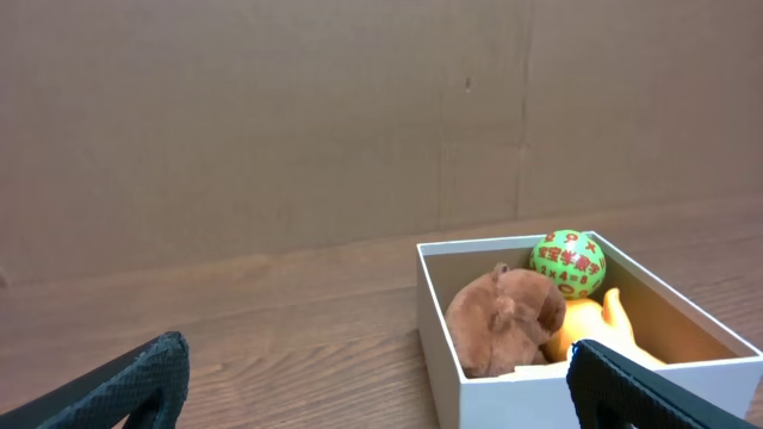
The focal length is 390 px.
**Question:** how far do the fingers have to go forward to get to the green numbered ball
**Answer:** Approximately 0.223 m

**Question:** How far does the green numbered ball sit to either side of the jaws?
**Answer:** 0.165 m to the right

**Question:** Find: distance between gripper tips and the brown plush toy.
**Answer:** Approximately 0.235 m

